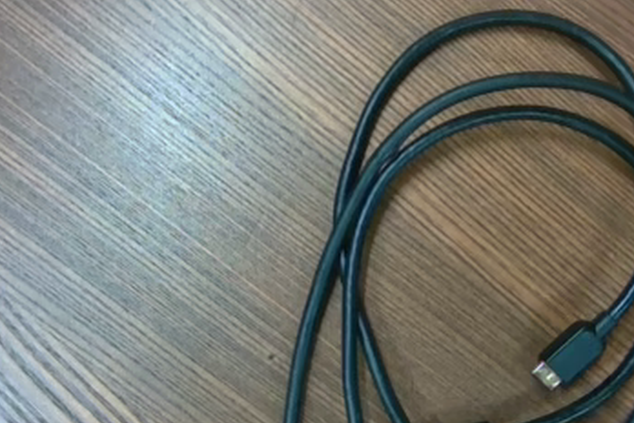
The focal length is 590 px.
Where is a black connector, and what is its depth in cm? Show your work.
Location: (567, 358)
Endpoints: (542, 382), (595, 330)
Span in pixels = sqrt((595 - 542)^2 + (382 - 330)^2) = 74 px
Real span: about 2.7 cm
Depth = focal length * real span / span in pixels = 590 * 2.7 / 74 = 21.5 cm
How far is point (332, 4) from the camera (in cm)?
23.1
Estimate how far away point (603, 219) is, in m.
0.229
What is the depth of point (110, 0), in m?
0.227
